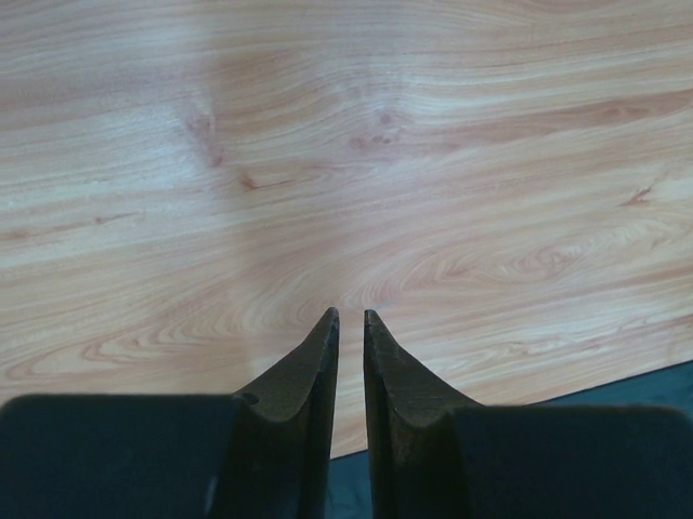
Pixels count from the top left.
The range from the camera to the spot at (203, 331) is 26.1 cm.
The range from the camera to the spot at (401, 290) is 28.1 cm.
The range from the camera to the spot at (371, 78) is 20.6 cm.
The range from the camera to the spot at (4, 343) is 23.3 cm.
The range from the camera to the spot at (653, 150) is 27.0 cm.
